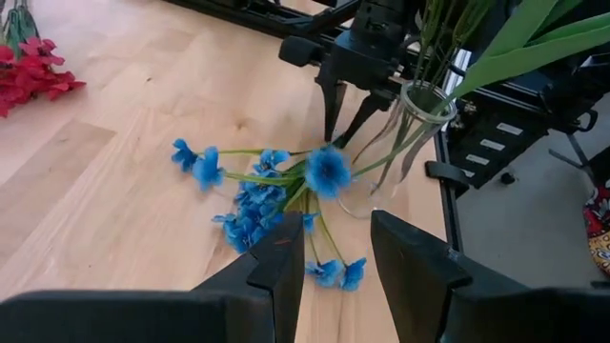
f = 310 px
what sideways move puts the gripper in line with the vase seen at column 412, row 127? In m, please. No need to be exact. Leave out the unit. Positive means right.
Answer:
0.07
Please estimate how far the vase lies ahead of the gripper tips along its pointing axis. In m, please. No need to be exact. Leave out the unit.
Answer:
0.15
